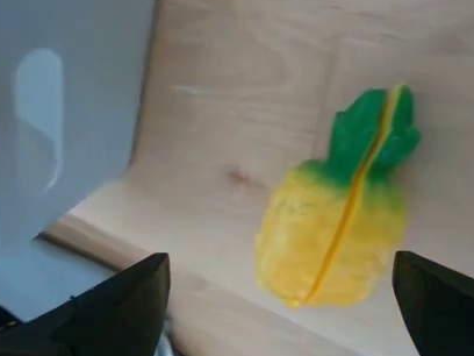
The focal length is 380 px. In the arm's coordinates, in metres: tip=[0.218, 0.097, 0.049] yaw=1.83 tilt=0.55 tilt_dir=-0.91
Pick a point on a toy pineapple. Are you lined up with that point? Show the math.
Toy pineapple: at (329, 236)
Spot straight below the gripper: (308, 231)
Offset right in the picture ≈ 0.006 m
Offset up in the picture ≈ -0.001 m
Picture right, in the arm's axes = (cos(yaw), sin(yaw)) = (cos(1.83), sin(1.83)) = (-0.256, 0.967)
Picture up, in the arm's axes = (-sin(yaw), cos(yaw)) = (-0.967, -0.256)
Move = offset right * picture right + offset up * picture up = 0.006 * (-0.256, 0.967) + (-0.001) * (-0.967, -0.256) = (-0.001, 0.006) m
Target = tip + move = (0.218, 0.097) + (-0.001, 0.006) = (0.217, 0.103) m
Length of the move = sqrt((-0.001)^2 + 0.006^2) = 0.006 m
Lined up (within 0.02 m)? 0.006 < 0.02, so yes
